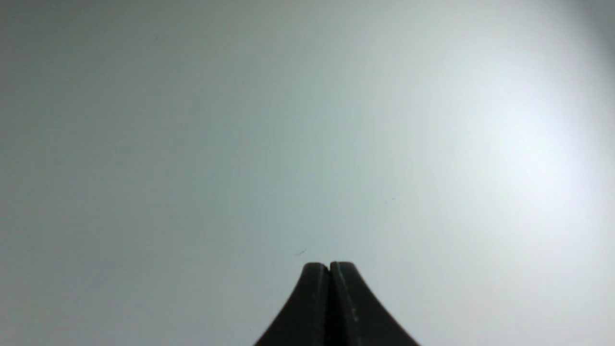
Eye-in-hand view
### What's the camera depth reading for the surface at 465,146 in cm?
45.7 cm

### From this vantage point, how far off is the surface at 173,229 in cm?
38.3 cm

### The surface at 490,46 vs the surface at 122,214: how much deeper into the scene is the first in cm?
12.2 cm

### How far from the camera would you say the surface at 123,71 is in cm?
42.4 cm

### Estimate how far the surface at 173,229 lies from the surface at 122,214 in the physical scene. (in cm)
4.5 cm

